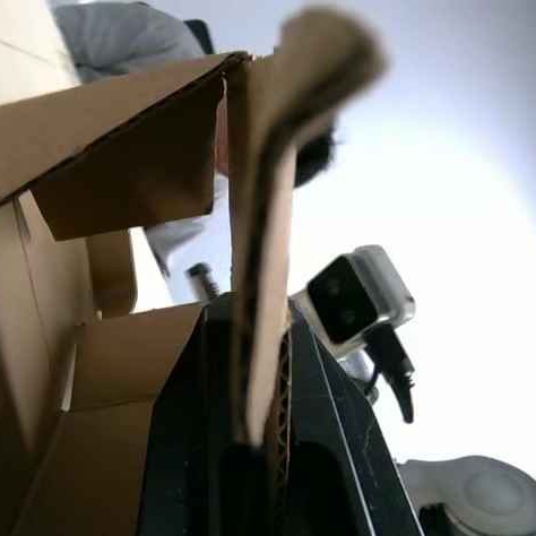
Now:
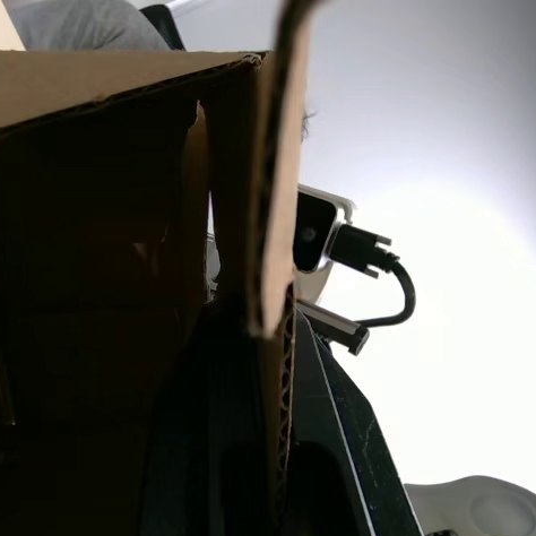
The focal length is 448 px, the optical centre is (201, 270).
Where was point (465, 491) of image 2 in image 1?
[464, 465]
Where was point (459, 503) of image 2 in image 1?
[458, 476]
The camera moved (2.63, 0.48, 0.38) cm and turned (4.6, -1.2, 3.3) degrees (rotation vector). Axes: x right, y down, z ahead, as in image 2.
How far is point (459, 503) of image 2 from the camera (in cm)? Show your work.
Same point in image 1: (458, 476)
Lens distortion: too large to triangulate
Depth by eye: about 28.7 cm
